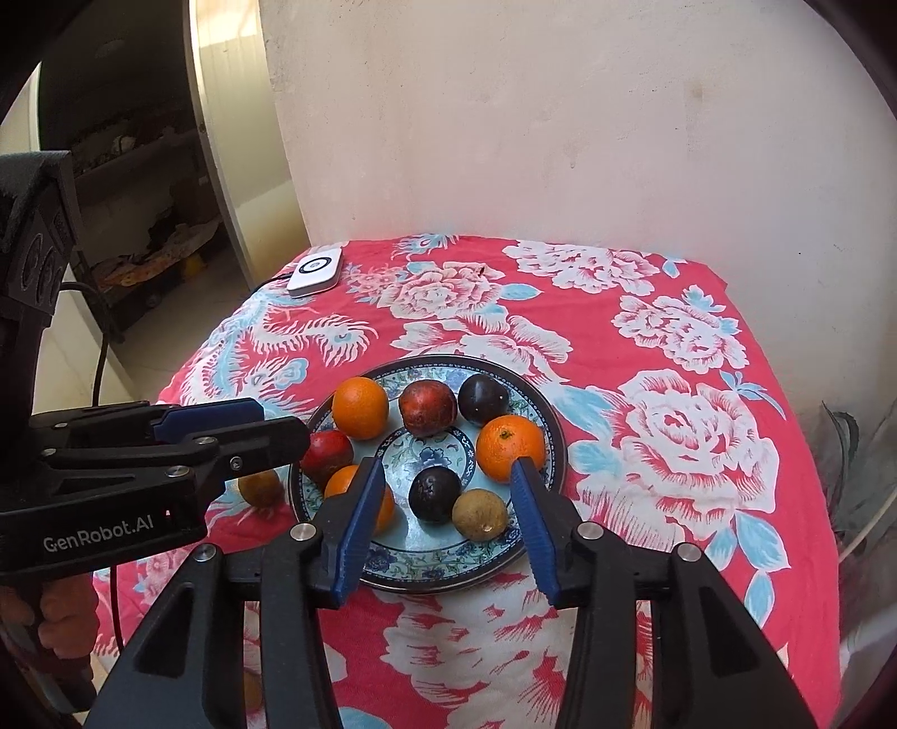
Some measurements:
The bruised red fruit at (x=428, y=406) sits one hundred seventy-nine millimetres from the camera.
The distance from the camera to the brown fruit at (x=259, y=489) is one hundred sixty-two millimetres.
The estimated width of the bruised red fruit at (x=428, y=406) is thirty millimetres.
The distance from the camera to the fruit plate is one hundred forty-four millimetres.
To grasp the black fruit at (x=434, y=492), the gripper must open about twenty-one millimetres.
